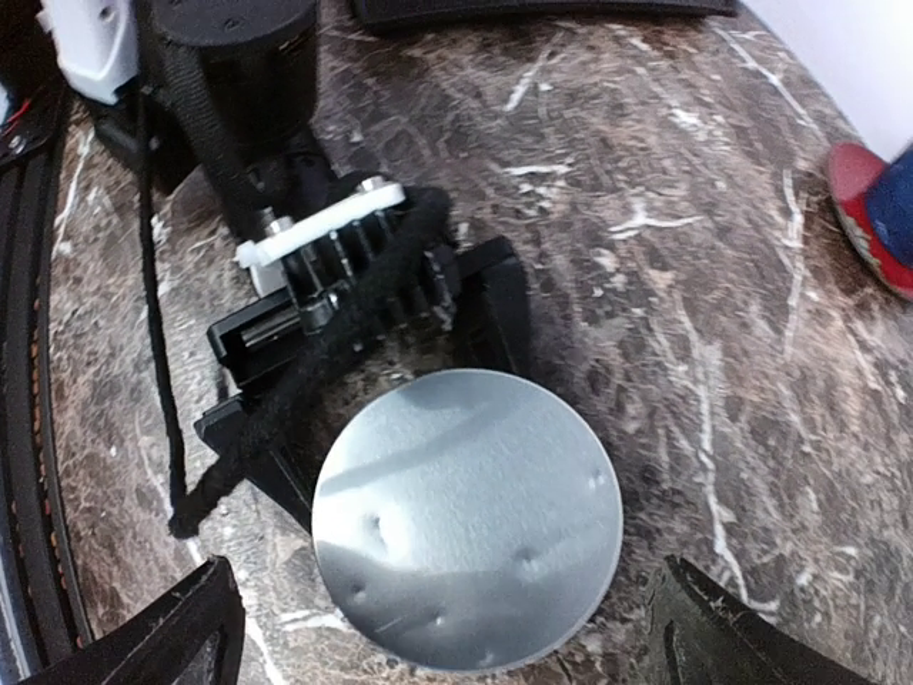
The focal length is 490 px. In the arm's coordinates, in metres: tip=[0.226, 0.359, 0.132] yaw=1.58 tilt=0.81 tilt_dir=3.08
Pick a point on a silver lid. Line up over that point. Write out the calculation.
Silver lid: pixel (467, 500)
Going straight down, the gripper lands at: (437, 576)
Offset right in the image ≈ 0.008 m
Offset up in the image ≈ 0.021 m
Image right, in the arm's axes = (cos(yaw), sin(yaw)) = (cos(1.58), sin(1.58)) = (-0.009, 1.000)
Image up, in the arm's axes = (-sin(yaw), cos(yaw)) = (-1.000, -0.009)
Move = offset right · image right + offset up · image up = 0.008 · (-0.009, 1.000) + 0.021 · (-1.000, -0.009) = (-0.021, 0.008) m
Goal = tip + move = (0.226, 0.359) + (-0.021, 0.008) = (0.205, 0.367) m
Length of the move = √((-0.021)² + 0.008²) = 0.022 m
Lined up already (within 0.02 m)? 0.022 ≥ 0.02, so no
